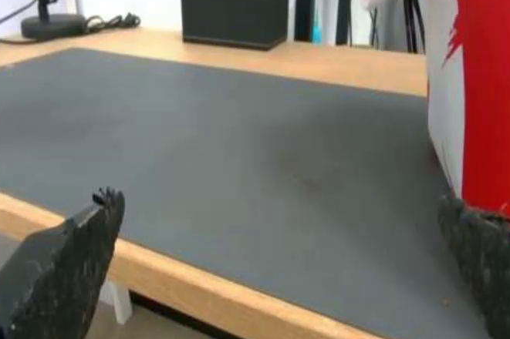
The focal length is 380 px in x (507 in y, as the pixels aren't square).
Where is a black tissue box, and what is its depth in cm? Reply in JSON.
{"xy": [234, 2], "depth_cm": 75.3}
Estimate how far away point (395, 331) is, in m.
0.223
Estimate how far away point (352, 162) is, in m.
0.379
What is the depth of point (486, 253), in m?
0.105
